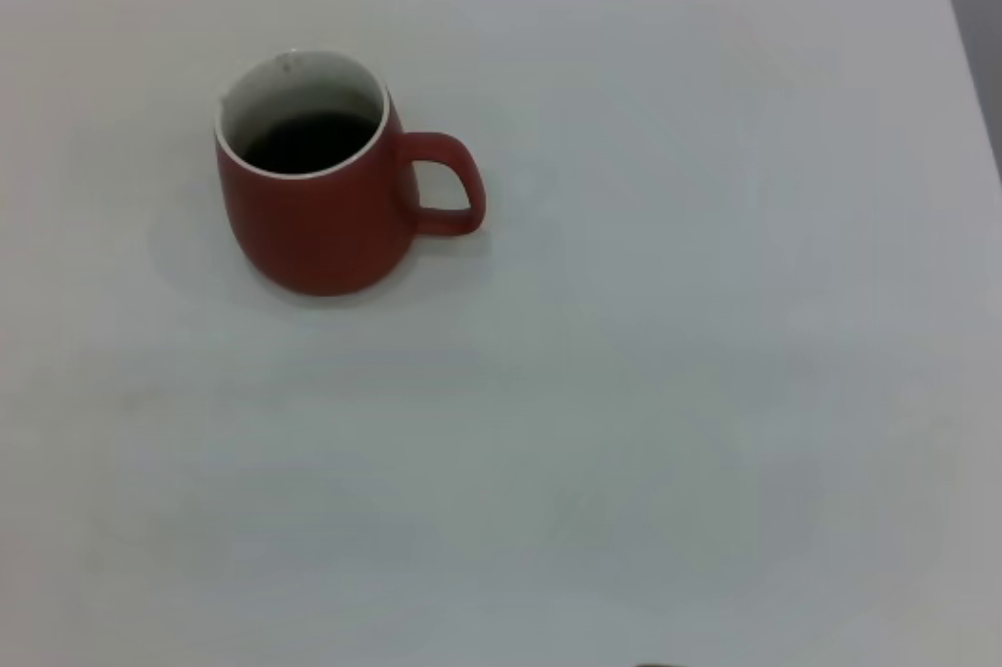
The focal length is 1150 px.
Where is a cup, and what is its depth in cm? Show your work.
Pixel: (310, 186)
Edge pixels: (278, 56), (392, 269)
Span in pixels = √((392 - 278)² + (269 - 56)²) = 242 px
True span ≈ 10.3 cm
Distance from the camera = focal length · true span / span in pixels = 1150 · 10.3 / 242 = 48.9 cm
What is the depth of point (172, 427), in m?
0.480
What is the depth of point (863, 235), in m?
0.517
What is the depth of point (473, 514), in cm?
45.6
